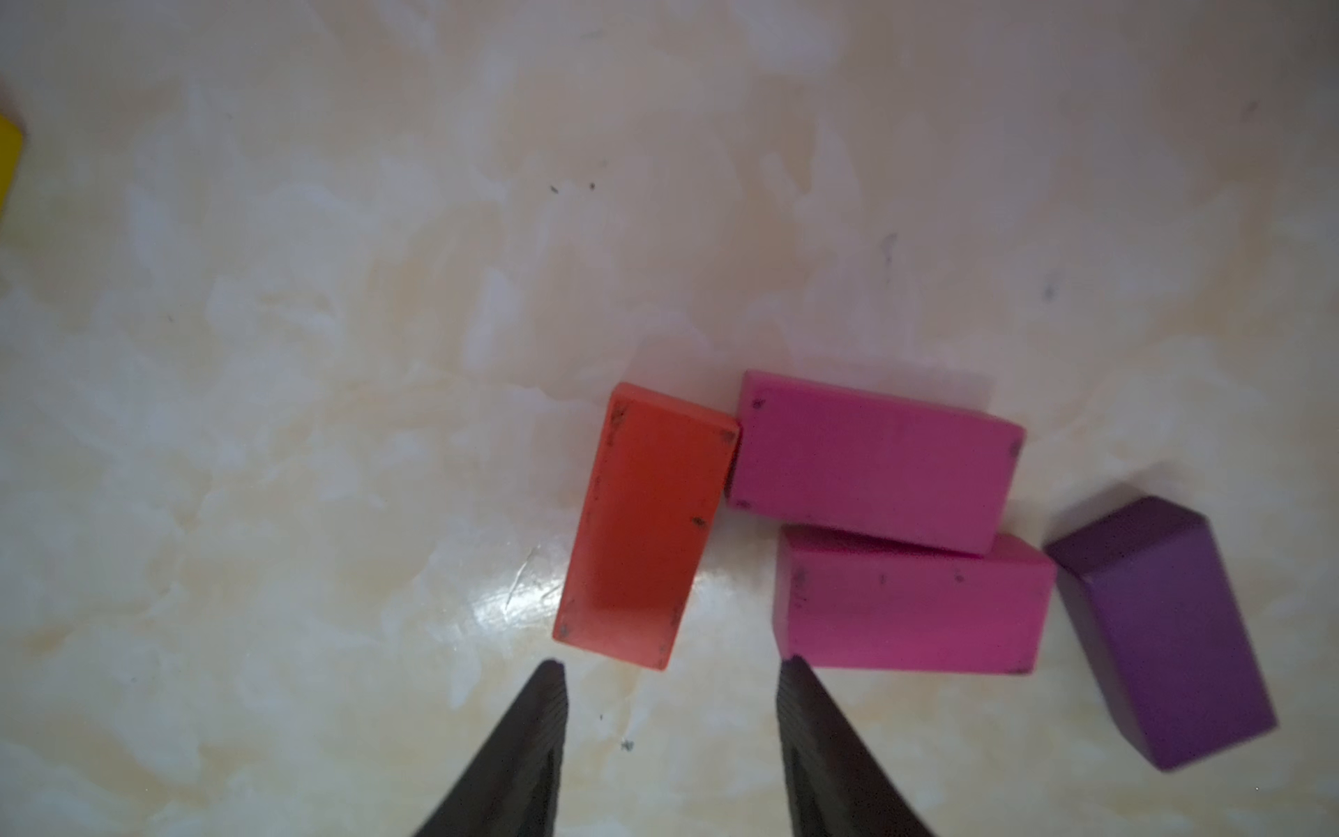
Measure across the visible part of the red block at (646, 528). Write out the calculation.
True span ≈ 2.8 cm
Opposite edges: (582, 509), (704, 545)
Span in the image = √((704 - 582)² + (545 - 509)²) = 127 px
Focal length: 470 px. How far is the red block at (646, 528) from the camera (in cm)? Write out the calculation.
Depth = focal length · true span / span in the image = 470 · 2.8 / 127 = 10.4 cm
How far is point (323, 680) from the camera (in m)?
0.137
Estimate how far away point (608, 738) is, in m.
0.138
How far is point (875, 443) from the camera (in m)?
0.103
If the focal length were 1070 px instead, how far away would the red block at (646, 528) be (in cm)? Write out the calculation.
Depth = focal length · true span / span in the image = 1070 · 2.8 / 127 = 23.6 cm
